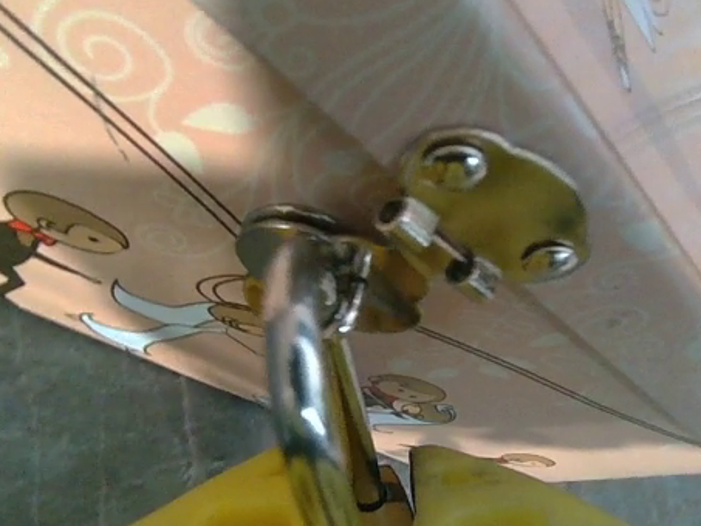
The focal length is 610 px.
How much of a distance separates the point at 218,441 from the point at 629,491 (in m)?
0.215

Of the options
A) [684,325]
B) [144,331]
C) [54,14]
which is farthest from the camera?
[144,331]

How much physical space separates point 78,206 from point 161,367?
5.1 centimetres

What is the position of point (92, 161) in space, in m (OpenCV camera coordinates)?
(-0.025, -0.010, 0.060)

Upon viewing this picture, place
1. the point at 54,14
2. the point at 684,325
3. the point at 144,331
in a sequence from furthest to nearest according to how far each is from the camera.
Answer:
1. the point at 144,331
2. the point at 684,325
3. the point at 54,14

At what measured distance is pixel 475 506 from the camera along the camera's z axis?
0.231 feet

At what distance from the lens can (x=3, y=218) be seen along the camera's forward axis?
2.84 inches

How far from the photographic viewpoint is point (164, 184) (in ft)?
0.203

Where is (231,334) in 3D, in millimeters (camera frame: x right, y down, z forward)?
(-18, 11, 94)

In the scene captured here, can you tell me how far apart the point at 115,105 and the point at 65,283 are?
4.1 cm

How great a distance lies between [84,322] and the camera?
9.8 cm

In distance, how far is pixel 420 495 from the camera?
0.074m

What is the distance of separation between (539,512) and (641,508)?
23.9 centimetres

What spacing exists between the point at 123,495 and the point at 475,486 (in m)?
0.059

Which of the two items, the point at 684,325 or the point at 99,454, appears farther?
the point at 99,454

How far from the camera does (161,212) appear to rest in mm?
66

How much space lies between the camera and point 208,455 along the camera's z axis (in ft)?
0.374

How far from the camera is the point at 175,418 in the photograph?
0.365 feet

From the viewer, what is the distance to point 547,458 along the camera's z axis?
13.4 centimetres

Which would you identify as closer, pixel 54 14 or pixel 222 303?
pixel 54 14

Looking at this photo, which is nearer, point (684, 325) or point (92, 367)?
point (684, 325)

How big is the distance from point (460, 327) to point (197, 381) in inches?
2.30

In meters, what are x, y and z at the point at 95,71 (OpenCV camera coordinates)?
(-0.021, -0.015, 0.050)
